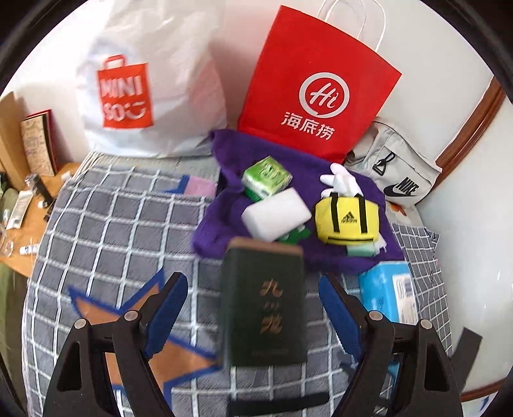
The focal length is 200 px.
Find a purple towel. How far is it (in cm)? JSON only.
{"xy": [236, 151], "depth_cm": 30.8}
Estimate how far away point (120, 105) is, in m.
0.167
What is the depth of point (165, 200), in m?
0.251
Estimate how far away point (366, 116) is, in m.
0.274
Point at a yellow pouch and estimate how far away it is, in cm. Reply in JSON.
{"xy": [344, 220], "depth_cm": 28.6}
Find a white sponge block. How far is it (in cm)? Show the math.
Pixel: (271, 217)
Endpoints: (265, 198), (285, 233)
Size in the image = √((285 - 265)² + (233 - 198)²) = 40 px
Real size ≈ 5.0 cm
Distance from the camera = focal length · real size / size in the image = 200 · 5.0 / 40 = 25.0 cm
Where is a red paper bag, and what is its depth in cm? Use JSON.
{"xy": [319, 87], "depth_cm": 23.9}
